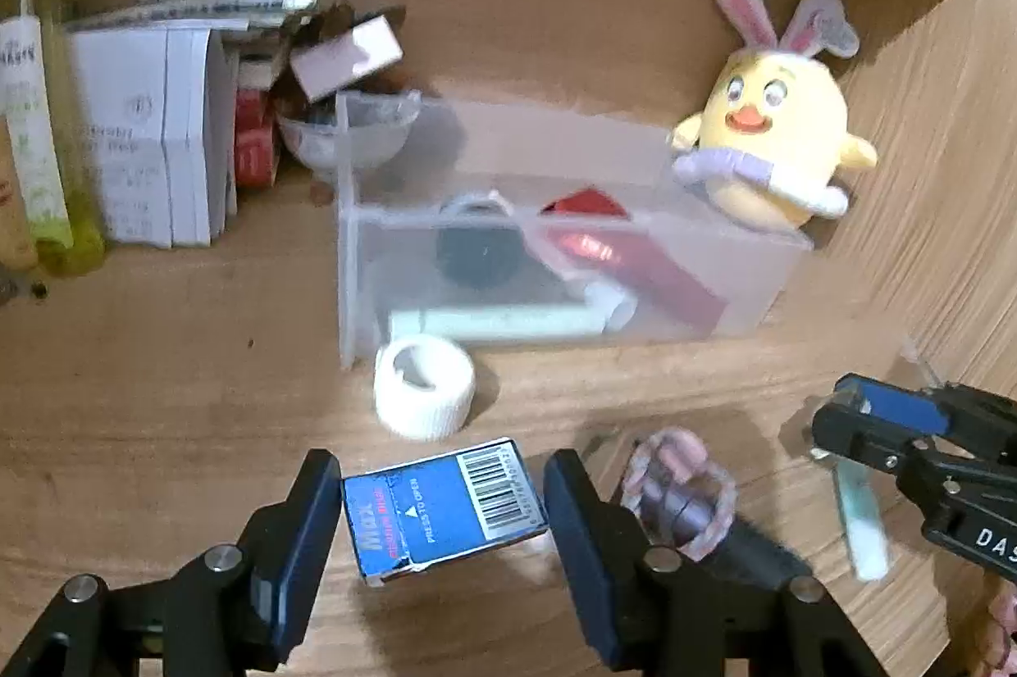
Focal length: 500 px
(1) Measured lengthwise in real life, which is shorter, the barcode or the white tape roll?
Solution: barcode
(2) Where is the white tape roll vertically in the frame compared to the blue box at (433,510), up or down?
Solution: up
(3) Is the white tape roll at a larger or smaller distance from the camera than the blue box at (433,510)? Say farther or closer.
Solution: farther
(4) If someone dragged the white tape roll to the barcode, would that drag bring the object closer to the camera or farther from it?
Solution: closer
